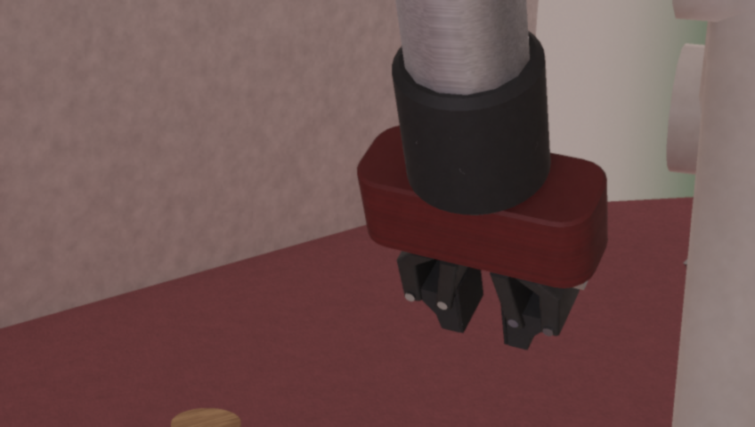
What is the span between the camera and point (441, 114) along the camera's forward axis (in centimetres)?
45.1

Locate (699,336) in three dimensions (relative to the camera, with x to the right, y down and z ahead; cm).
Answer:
(19.0, 7.3, 76.6)

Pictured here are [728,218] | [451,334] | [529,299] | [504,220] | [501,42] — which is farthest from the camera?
[451,334]

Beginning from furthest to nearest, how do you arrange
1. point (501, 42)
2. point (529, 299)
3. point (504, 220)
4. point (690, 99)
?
point (690, 99) → point (529, 299) → point (504, 220) → point (501, 42)

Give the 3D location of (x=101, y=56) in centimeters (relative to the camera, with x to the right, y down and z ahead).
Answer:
(-85.5, -48.6, 401.8)

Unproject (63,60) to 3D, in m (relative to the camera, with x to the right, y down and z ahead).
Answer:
(-0.946, -0.463, 3.915)

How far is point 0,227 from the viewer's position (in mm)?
3871

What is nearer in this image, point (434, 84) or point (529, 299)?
point (434, 84)

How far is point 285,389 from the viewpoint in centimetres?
360.3

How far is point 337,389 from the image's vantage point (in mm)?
3618

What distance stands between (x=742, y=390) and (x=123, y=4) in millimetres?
3514

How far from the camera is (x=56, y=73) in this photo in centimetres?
390.6

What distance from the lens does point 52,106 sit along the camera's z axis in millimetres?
3919

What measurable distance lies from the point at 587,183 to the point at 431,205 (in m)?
0.06

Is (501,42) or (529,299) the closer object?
(501,42)

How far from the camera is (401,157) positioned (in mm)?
515

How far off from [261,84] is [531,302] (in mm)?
4092

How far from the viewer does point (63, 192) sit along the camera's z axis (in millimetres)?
4020

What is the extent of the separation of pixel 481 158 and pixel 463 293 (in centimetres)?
9.9

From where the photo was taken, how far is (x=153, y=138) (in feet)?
13.94

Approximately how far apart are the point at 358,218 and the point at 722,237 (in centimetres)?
441.6

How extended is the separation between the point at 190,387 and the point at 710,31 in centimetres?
301.8

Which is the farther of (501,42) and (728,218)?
(728,218)
